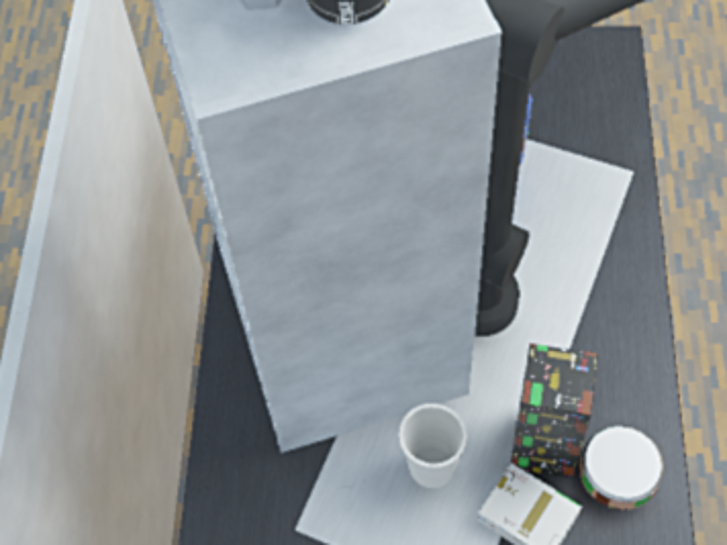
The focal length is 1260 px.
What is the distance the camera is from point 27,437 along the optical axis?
4.477 ft

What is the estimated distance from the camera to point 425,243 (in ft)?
3.727

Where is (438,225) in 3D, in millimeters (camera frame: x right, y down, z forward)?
(65, -42, 1114)

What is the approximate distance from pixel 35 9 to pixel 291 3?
2.008m

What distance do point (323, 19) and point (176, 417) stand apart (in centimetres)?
140.1

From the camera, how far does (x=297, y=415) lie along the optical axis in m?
1.378

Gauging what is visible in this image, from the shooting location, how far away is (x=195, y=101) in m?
0.881

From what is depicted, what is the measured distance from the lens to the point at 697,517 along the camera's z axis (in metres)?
2.183

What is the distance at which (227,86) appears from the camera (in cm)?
88.6

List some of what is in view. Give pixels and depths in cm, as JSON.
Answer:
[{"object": "cup", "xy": [431, 443], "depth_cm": 144.1}, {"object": "can", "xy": [621, 468], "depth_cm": 139.9}]

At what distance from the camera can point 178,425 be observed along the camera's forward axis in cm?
222.3

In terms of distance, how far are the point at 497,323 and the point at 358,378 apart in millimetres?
221

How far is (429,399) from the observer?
1455mm

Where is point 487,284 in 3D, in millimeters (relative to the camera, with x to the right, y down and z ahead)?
(138, 13, 1436)
